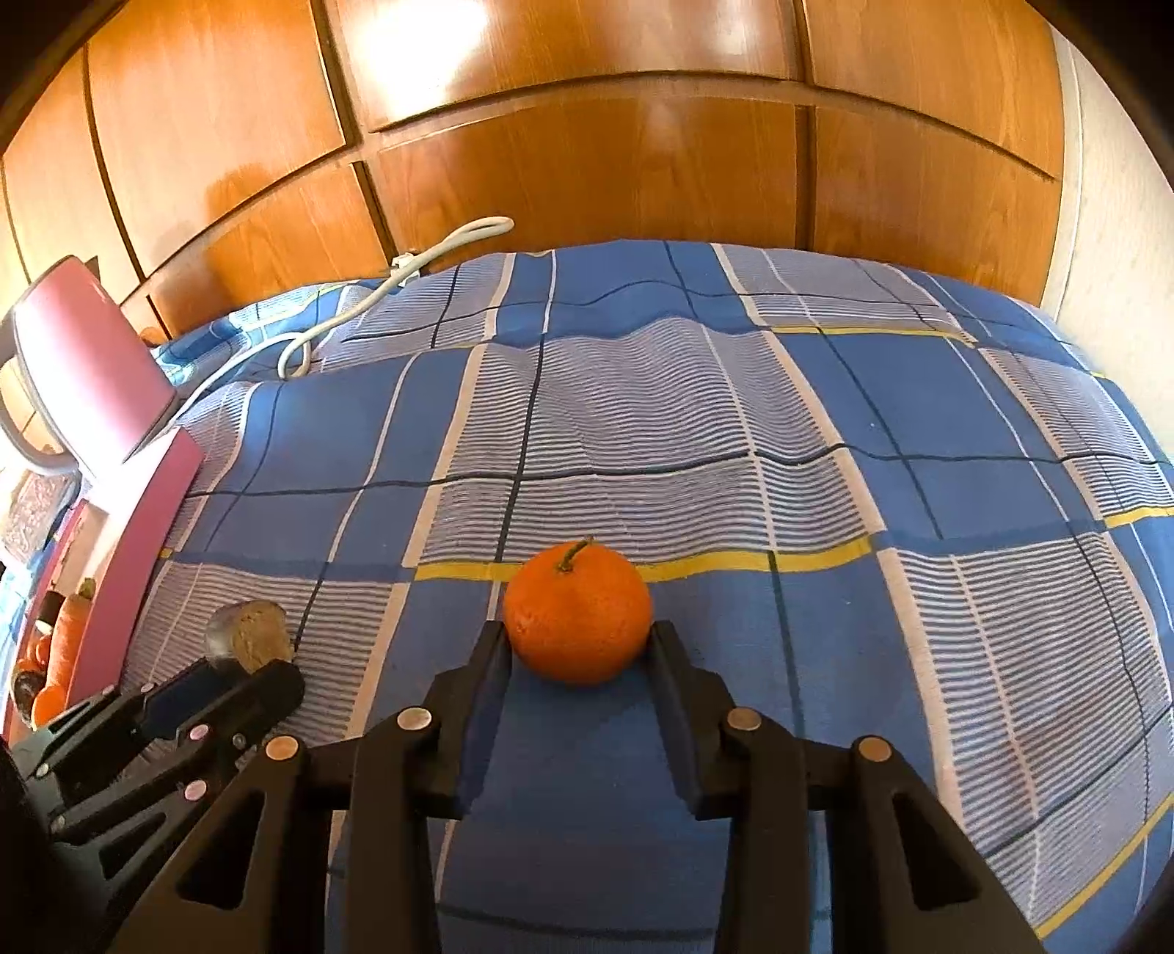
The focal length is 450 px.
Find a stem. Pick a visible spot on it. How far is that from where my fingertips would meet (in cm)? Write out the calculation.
Where the fingertips would meet: at (580, 636), depth ≈ 12.9 cm
Stem: at (566, 561), depth ≈ 11.1 cm
Ahead = object depth − fingertip depth = 11.1 − 12.9 = -1.8 cm
Right of the fingertips ≈ -0.4 cm
Down from the fingertips ≈ -2.4 cm
Total distance = √(ahead² + right² + down²) = √((-1.8)² + (-0.4)² + (-2.4)²) = 3.0 cm
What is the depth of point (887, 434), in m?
0.166
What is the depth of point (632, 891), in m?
0.079
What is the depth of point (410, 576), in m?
0.157
